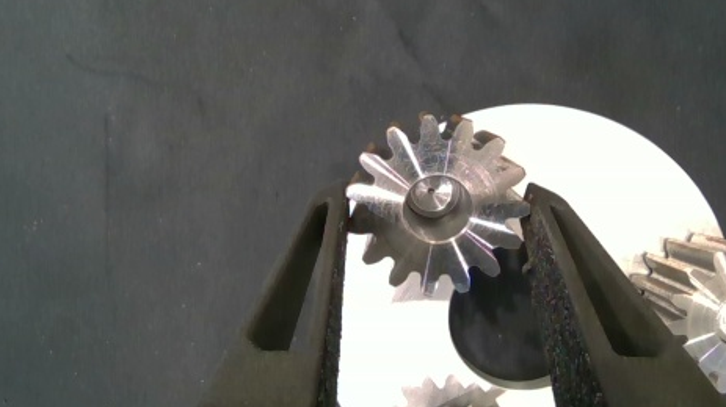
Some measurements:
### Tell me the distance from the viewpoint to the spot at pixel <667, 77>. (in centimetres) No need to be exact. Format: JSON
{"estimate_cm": 16}

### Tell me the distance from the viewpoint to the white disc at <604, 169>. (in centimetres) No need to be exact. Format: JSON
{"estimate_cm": 16}

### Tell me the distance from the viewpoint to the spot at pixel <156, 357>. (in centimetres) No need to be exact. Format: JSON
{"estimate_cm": 18}

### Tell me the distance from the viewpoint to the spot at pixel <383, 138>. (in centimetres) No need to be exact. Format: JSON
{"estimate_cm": 17}

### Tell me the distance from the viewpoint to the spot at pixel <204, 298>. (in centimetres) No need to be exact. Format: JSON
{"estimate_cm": 18}

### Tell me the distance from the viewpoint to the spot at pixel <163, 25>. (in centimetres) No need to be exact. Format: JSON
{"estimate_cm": 17}

